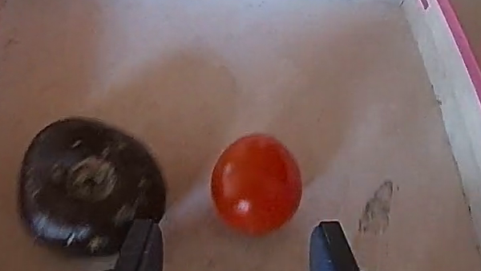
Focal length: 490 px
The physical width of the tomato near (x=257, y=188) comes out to 2.6 centimetres.
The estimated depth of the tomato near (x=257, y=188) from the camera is 13.3 centimetres.
